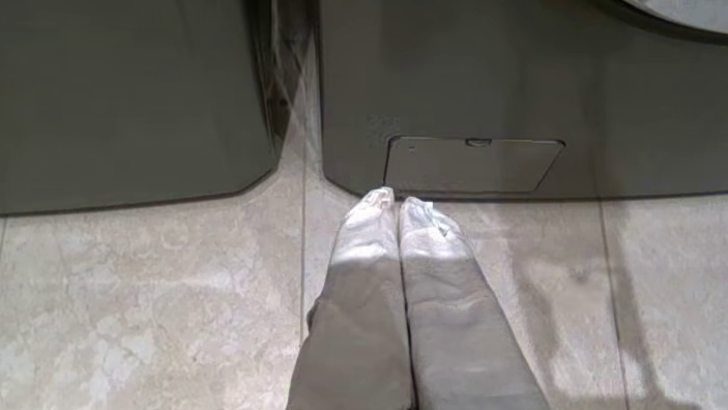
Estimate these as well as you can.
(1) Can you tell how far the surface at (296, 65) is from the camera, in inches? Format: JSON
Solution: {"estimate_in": 32.2}
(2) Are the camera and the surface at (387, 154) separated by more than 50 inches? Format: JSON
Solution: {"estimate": false}
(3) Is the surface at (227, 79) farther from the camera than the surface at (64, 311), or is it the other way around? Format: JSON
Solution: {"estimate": "surface at (64, 311)"}
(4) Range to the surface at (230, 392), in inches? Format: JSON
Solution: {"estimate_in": 26.7}
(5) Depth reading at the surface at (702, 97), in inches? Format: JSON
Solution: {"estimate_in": 23.2}
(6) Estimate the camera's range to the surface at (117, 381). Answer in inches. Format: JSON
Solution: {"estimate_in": 26.6}
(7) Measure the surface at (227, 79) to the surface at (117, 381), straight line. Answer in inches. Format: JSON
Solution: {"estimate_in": 13.0}
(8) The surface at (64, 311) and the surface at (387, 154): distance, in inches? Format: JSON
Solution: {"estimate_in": 14.9}
